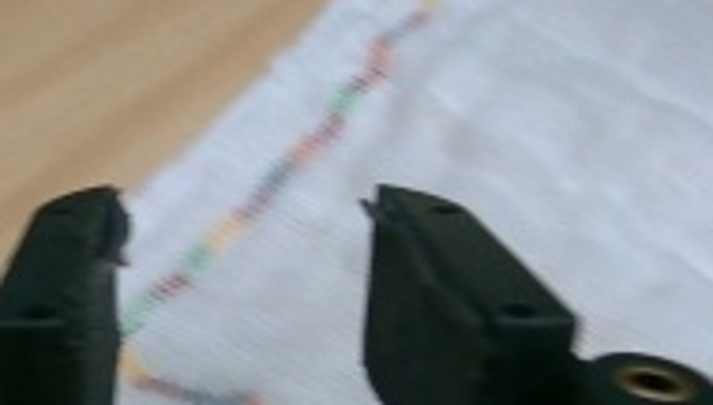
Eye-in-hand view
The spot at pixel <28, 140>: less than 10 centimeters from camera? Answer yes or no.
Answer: no
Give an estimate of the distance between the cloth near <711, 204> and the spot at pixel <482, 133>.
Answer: 0.060 meters
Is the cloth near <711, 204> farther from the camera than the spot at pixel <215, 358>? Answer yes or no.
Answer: yes
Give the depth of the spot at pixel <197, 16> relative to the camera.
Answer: It's roughly 0.269 meters from the lens.
